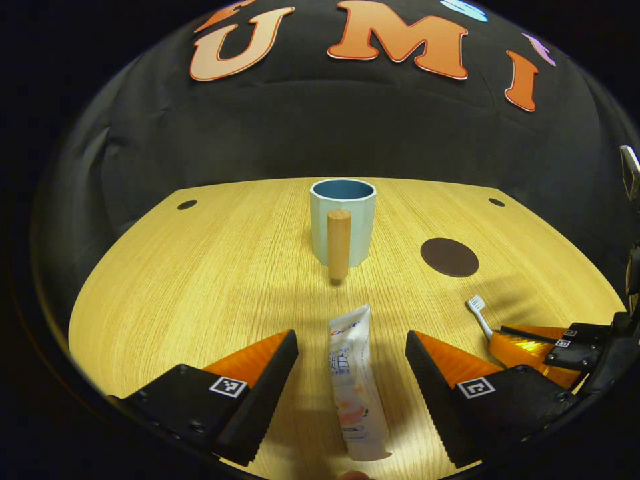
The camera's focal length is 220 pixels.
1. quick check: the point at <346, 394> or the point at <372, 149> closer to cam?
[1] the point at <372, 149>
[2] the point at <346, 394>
[2] the point at <346, 394>
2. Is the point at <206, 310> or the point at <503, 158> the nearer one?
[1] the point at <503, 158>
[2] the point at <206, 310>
[2] the point at <206, 310>
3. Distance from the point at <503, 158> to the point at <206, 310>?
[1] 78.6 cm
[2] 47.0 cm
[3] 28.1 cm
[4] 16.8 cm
[1] 78.6 cm
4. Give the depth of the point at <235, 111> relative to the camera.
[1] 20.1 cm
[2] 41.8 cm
[2] 41.8 cm
